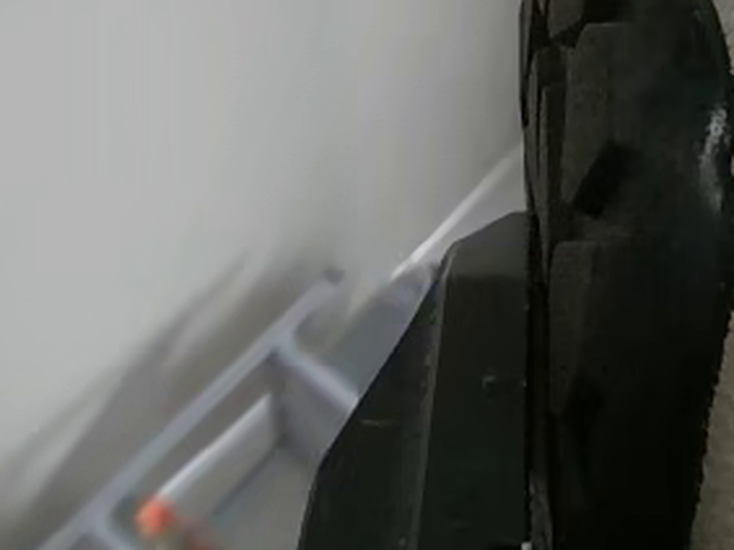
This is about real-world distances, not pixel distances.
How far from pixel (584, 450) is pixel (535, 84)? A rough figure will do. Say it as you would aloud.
Four centimetres.
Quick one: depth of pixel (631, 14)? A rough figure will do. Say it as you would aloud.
Seven centimetres.
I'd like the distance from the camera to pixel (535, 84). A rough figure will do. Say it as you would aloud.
Nine centimetres.
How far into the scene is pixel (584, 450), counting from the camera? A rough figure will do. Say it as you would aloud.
Six centimetres.
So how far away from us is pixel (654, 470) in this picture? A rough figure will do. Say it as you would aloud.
Six centimetres.
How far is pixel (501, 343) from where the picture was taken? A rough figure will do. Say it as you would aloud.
Seven centimetres.
